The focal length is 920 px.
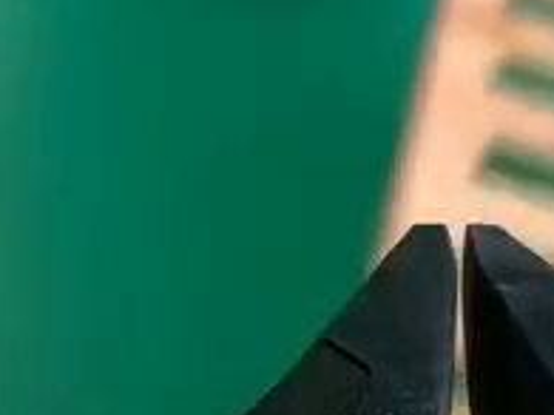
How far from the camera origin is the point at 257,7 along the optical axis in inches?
17.44

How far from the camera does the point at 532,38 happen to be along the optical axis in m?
0.223

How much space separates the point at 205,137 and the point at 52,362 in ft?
0.370

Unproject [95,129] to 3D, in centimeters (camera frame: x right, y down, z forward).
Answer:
(-7.3, -3.3, 39.2)

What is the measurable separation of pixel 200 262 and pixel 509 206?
0.624 feet

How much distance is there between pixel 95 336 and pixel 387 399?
0.945 feet

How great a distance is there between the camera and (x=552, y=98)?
0.214 metres

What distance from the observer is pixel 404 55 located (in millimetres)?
441

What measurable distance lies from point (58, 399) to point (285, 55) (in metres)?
0.184

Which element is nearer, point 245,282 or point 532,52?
point 532,52

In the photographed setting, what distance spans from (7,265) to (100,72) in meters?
0.098

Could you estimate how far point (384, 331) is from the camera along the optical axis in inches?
3.07

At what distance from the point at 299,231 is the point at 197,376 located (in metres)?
0.074

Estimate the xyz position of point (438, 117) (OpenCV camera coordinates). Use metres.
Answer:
(0.037, -0.020, 0.204)

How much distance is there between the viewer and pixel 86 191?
0.376 meters

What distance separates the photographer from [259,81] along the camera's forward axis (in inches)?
16.49

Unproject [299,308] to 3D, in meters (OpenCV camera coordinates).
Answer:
(0.010, 0.038, 0.362)

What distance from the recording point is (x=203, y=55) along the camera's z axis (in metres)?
0.422

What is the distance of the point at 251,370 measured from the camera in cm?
34.6
